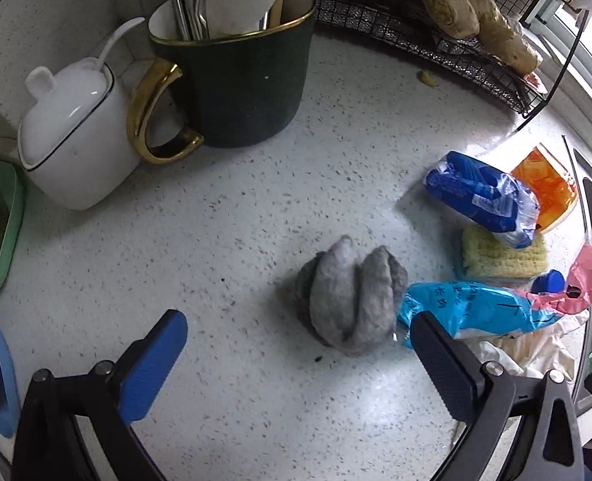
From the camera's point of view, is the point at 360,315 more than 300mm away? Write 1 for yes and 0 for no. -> 0
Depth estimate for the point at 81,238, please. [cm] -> Roughly 16cm
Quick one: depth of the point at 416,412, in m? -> Roughly 0.15m
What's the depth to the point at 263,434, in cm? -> Roughly 14cm
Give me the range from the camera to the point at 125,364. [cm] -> Roughly 6cm
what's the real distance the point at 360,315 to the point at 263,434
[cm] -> Roughly 11cm
